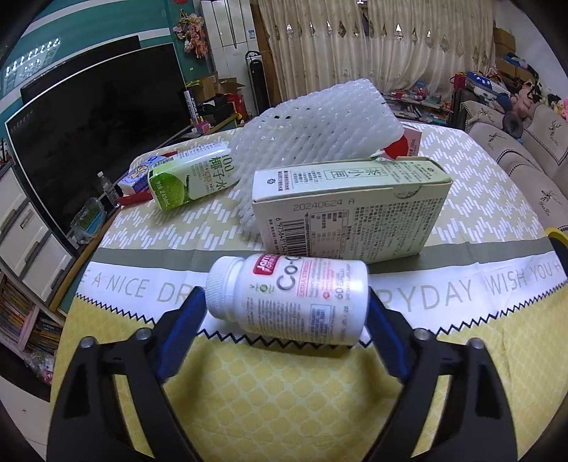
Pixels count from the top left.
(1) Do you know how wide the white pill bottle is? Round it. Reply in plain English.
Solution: For the white pill bottle, the width is 4 cm.
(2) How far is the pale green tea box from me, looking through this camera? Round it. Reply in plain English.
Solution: The pale green tea box sits 11 cm from the camera.
